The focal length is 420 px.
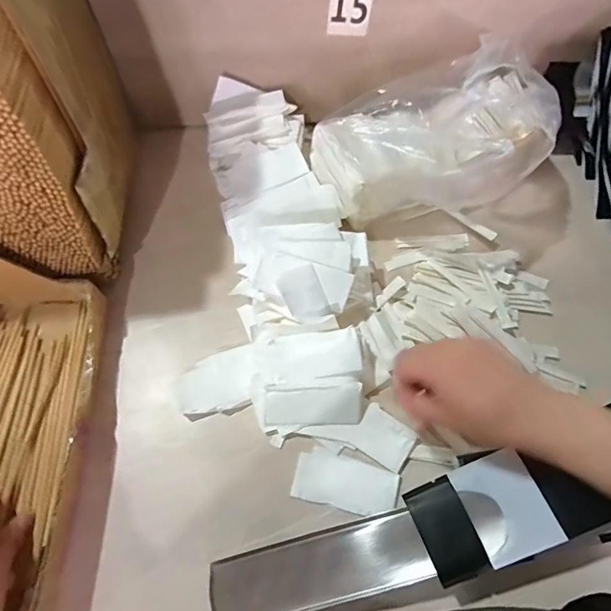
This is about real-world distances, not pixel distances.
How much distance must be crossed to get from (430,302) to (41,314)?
437mm

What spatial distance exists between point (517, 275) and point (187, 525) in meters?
0.45

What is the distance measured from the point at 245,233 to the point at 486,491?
32.5cm

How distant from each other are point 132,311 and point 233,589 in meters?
0.31

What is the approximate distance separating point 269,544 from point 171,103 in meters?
0.57

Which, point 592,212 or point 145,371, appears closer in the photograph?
point 145,371

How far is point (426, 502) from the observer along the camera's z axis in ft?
1.12

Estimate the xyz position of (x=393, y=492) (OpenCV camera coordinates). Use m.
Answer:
(0.083, 0.176, 0.395)

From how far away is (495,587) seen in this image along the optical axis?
36.9 cm

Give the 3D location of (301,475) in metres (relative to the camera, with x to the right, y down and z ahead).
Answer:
(-0.004, 0.165, 0.408)

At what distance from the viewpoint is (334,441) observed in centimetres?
41.9

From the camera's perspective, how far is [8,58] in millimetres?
323

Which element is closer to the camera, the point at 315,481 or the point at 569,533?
the point at 569,533

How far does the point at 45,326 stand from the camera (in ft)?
1.53

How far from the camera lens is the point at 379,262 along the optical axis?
1.724 feet

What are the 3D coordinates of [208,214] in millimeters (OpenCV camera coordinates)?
(-132, -123, 571)

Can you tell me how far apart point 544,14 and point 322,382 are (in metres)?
0.52

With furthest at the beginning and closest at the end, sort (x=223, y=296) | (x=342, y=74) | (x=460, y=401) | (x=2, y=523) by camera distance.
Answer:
(x=342, y=74), (x=223, y=296), (x=2, y=523), (x=460, y=401)

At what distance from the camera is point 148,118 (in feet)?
1.96

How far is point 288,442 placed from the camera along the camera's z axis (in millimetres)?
423

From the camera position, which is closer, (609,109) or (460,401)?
(460,401)

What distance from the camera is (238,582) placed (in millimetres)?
370

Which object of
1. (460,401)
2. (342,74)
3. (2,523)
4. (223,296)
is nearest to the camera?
(460,401)
